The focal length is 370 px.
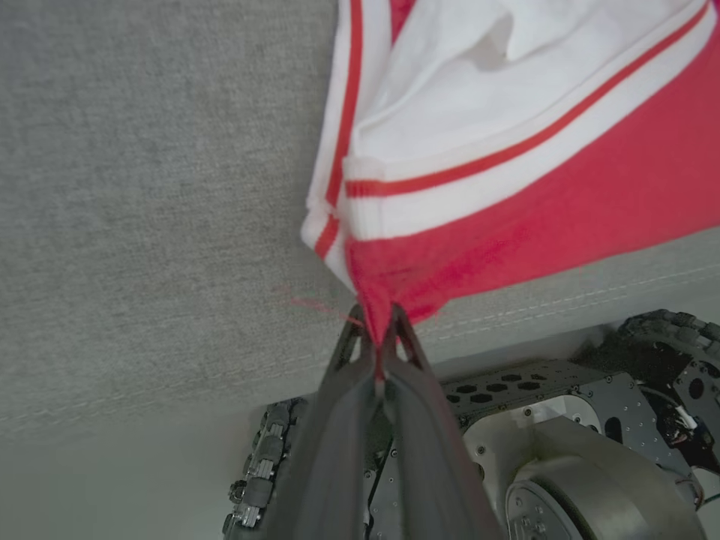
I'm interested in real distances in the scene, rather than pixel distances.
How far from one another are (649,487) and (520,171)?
300 millimetres

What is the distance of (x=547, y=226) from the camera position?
148 mm

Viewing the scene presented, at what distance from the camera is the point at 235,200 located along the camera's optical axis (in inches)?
4.96

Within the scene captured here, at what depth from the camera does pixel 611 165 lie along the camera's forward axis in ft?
0.470

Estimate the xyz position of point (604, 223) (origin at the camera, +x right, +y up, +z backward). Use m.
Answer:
(0.108, 0.021, -0.155)

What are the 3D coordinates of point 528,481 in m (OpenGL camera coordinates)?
(0.149, -0.189, -0.305)

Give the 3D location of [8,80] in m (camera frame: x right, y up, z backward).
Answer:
(-0.097, 0.053, -0.105)

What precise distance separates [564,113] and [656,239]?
0.294ft

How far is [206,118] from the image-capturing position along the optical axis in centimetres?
11.6

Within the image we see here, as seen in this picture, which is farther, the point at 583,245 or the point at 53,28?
the point at 583,245

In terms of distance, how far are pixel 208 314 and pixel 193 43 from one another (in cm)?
8.6

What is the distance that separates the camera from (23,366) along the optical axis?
130mm

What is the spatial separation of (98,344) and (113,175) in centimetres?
5.9

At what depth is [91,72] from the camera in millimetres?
107

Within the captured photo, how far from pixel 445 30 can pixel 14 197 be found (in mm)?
140

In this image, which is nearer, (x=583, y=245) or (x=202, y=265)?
(x=202, y=265)

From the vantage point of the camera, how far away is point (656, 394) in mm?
407

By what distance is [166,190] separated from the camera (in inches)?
4.75

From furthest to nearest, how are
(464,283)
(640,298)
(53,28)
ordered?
(640,298), (464,283), (53,28)

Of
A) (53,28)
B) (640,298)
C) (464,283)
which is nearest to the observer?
(53,28)

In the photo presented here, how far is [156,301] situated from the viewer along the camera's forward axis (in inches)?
5.05

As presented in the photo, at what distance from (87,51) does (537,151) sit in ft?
0.467

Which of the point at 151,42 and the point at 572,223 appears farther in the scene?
the point at 572,223
